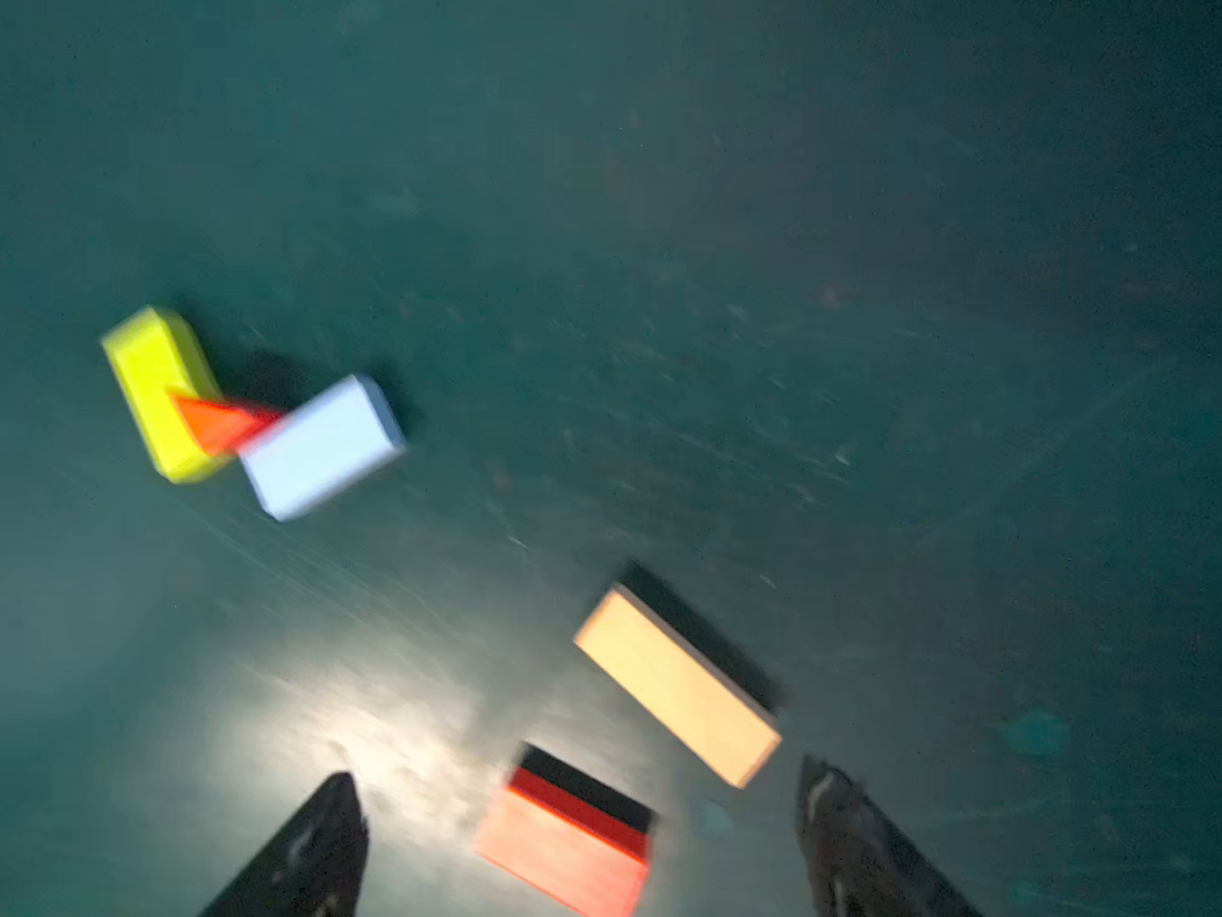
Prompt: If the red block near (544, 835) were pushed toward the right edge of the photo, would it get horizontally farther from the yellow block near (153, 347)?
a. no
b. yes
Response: b.

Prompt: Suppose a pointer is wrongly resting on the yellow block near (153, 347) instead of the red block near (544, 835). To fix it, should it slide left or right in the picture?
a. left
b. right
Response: b.

